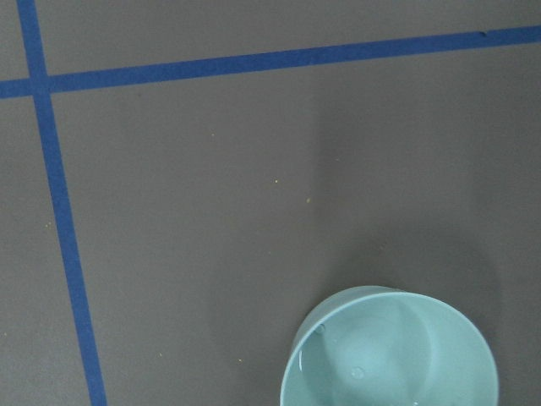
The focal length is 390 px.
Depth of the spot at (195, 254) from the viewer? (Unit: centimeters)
24.5 cm.
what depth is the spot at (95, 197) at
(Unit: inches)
9.3 in.
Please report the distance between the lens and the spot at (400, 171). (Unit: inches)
9.7 in.
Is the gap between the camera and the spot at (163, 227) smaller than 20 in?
Yes.
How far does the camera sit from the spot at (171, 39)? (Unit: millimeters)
229 mm.
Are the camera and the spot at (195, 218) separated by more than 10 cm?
Yes.
